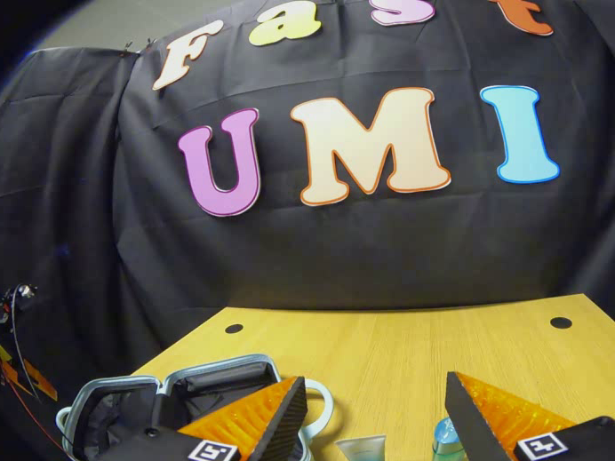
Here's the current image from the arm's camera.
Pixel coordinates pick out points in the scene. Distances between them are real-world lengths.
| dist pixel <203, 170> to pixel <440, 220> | 26 inches. |
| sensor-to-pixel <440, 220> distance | 24 inches. |
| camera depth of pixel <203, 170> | 30 inches. |
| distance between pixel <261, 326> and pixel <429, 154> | 25 inches. |
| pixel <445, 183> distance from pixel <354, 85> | 15 inches. |
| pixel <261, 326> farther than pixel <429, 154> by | 4 inches. |
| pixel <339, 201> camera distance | 26 inches. |
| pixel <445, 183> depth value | 24 inches. |
